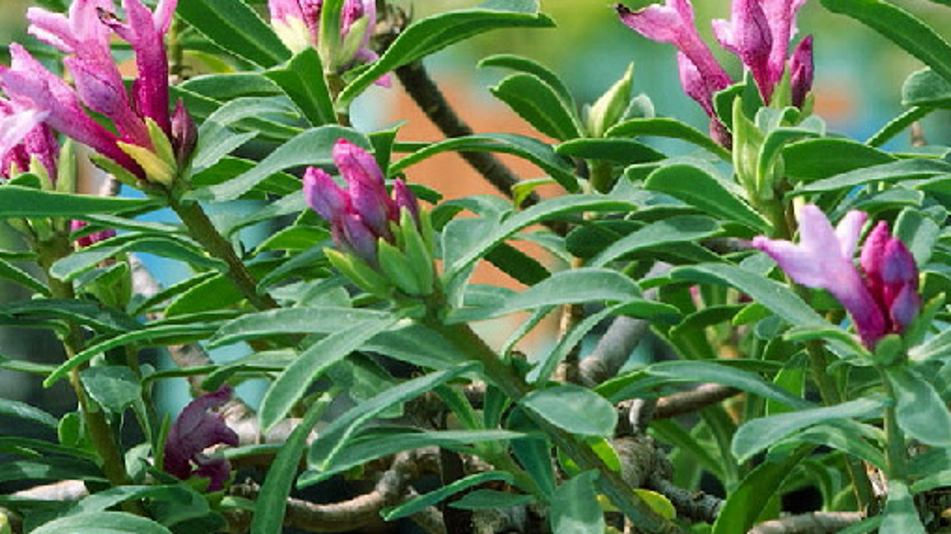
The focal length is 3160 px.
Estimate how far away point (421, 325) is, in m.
0.438
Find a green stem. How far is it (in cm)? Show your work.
Location: (79, 389)
Endpoints: (42, 251), (116, 486)
Size in the image = sqrt((116 - 42)^2 + (486 - 251)^2) = 246 px
Physical size ≈ 3.9 cm
Distance = focal length * physical size / size in the image = 3160 * 3.9 / 246 = 50.1 cm
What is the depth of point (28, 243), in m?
0.517
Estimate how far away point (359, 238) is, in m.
0.432
